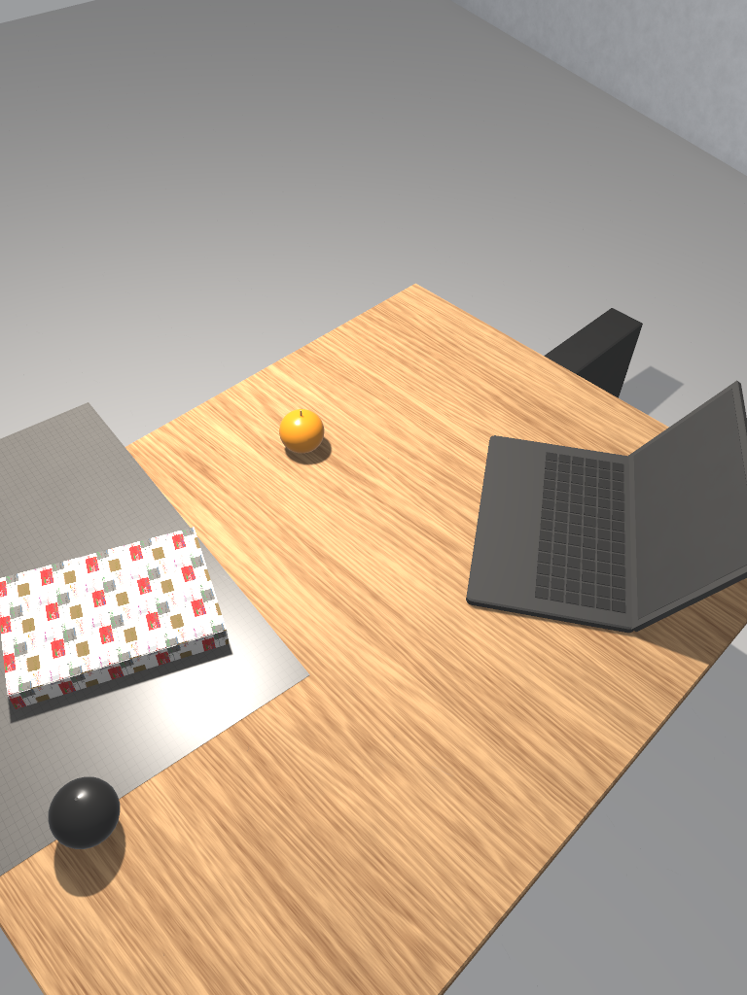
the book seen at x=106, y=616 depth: 0.96 m
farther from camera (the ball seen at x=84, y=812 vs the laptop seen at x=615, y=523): The laptop
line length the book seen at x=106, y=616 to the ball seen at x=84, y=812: 0.25 m
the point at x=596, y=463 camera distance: 1.18 m
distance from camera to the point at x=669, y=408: 2.62 m
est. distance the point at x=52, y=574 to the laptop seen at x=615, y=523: 0.73 m
